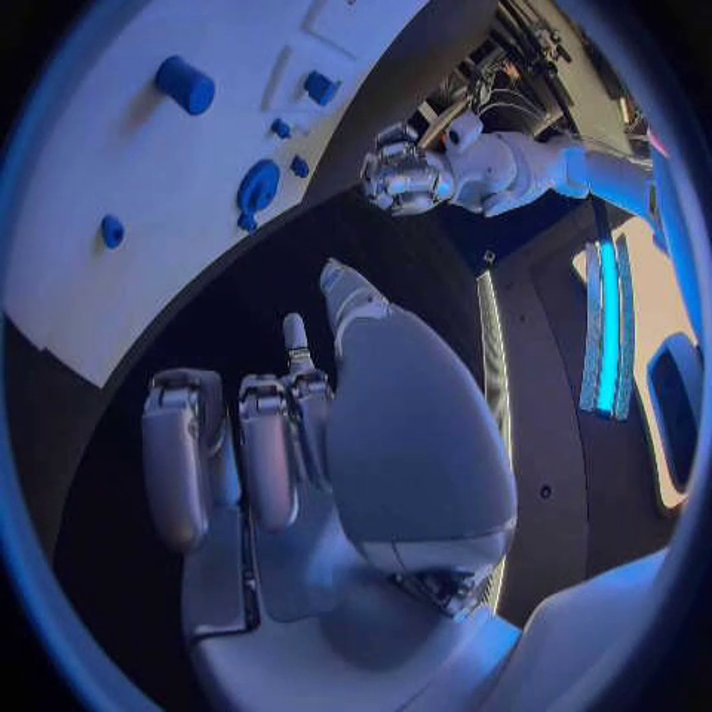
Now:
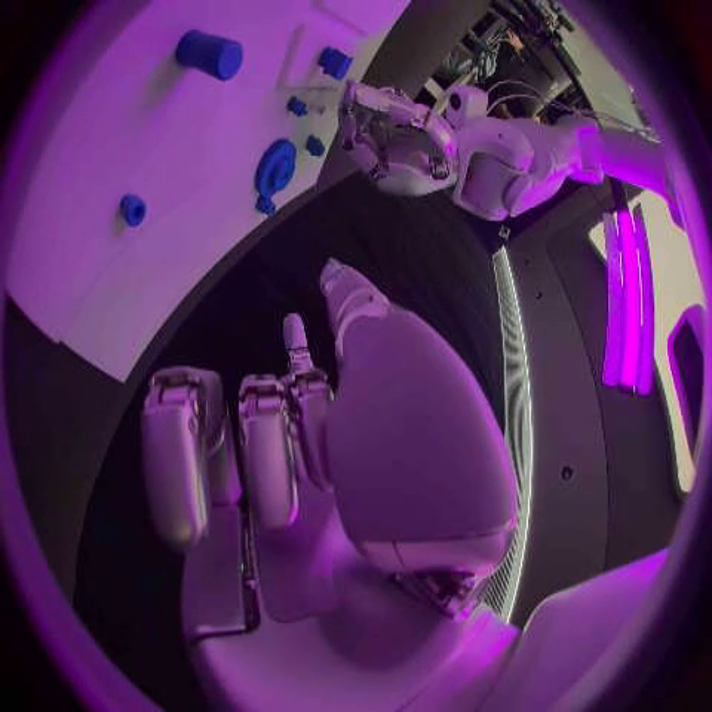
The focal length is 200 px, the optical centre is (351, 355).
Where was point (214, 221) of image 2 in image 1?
[195, 238]
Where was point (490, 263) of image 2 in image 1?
[474, 286]
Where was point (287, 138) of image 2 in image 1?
[270, 159]
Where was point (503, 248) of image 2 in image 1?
[487, 272]
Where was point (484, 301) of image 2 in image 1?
[466, 324]
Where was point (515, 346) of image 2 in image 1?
[496, 368]
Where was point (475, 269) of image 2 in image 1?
[459, 291]
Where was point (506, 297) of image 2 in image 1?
[489, 320]
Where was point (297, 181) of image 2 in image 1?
[280, 200]
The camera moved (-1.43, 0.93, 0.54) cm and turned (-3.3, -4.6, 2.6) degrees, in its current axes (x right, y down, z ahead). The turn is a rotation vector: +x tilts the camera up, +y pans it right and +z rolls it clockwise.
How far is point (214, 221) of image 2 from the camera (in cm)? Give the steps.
In image 1: (195, 238)
Lens distortion: too large to triangulate
Depth ≈ 15.8 cm
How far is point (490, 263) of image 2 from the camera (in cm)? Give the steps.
In image 1: (474, 286)
Lens distortion: too large to triangulate
Depth ≈ 180.9 cm
